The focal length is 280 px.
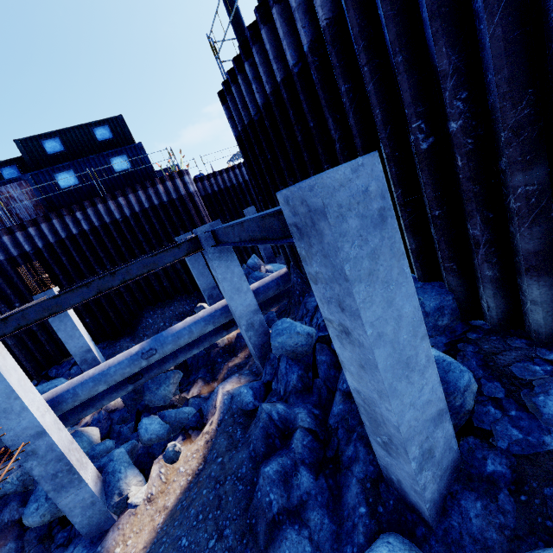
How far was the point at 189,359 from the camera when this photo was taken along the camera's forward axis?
1115 cm

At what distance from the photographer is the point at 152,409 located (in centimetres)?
899

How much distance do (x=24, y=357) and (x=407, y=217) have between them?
16.9 m

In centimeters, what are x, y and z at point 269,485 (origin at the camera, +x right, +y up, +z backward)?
(-11, -304, -403)

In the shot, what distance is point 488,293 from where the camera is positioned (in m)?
3.75

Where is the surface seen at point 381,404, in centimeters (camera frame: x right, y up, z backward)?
(95, -116, -250)

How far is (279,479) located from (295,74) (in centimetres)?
667

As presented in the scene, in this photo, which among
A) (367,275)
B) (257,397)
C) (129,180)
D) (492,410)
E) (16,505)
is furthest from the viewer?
(129,180)

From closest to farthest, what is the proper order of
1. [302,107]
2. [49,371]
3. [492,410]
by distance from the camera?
[492,410]
[302,107]
[49,371]

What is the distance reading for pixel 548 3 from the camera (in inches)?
90.5

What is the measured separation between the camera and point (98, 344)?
13.9 meters

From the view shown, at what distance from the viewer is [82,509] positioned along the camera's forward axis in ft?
19.3

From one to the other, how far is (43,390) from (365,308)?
12857 mm

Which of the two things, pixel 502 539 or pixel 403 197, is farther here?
pixel 403 197

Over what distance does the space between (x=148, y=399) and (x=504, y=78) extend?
10602mm

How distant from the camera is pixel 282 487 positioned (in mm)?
4020

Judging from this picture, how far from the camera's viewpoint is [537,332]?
11.3 feet

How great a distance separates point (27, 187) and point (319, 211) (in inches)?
731

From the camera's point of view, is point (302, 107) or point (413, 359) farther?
point (302, 107)

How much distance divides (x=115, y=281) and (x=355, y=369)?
217 inches

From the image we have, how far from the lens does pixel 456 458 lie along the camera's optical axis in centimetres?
283

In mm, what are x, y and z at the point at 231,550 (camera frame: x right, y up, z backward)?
(-632, -3820, -3850)

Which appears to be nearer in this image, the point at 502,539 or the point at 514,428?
the point at 502,539
